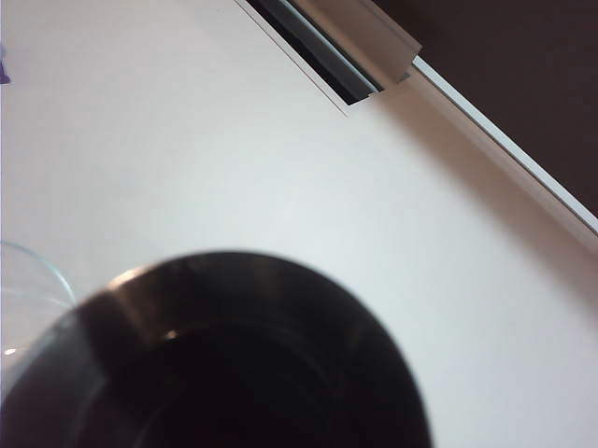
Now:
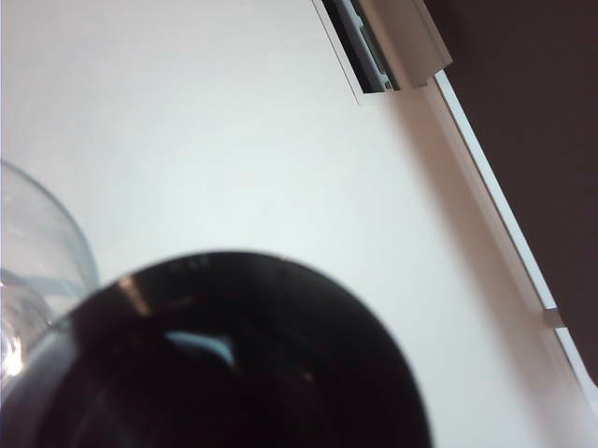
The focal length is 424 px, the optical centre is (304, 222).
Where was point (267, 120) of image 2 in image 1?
[264, 159]
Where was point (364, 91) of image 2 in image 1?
[348, 103]
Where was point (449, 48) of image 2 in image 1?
[414, 35]
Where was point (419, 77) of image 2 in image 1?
[397, 71]
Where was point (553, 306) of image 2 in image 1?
out of view
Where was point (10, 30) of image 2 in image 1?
[32, 160]
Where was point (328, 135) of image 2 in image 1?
[325, 153]
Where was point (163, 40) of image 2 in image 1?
[156, 125]
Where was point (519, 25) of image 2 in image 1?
out of view
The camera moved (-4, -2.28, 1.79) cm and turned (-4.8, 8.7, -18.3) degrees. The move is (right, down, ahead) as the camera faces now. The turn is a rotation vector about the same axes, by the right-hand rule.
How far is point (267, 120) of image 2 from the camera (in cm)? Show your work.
Match in image 1: (264, 159)
Lens distortion: small
Corrected for the turn = (264, 159) rotated by (4.8, -8.7, 18.3) degrees = (226, 101)
Parallax in x = 226 - 267 = -41 px
Pixels from centre = 226 - 304 = -78 px
Depth = (focal length · move right - pixels from centre · move ahead) / parallax = (424 · (-4) - (-78) · 1.79) / (-41) = (-1696 - (-139.62)) / (-41) = -1556.38 / (-41) = 38.0 cm
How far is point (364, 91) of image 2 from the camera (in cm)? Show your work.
Match in image 1: (348, 103)
Lens distortion: small
Corrected for the turn = (348, 103) rotated by (4.8, -8.7, 18.3) degrees = (326, 76)
Parallax in x = 326 - 364 = -38 px
Pixels from centre = 326 - 304 = 22 px
Depth = (focal length · move right - pixels from centre · move ahead) / parallax = (424 · (-4) - 22 · 1.79) / (-38) = (-1696 - 39.38) / (-38) = -1735.38 / (-38) = 45.7 cm
